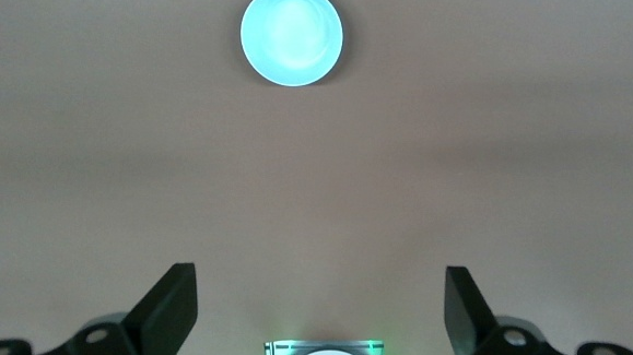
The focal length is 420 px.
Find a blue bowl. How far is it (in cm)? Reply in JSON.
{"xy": [290, 26], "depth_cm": 53.7}
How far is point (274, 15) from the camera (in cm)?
53.2
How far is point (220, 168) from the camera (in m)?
0.596
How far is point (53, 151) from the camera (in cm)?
58.2
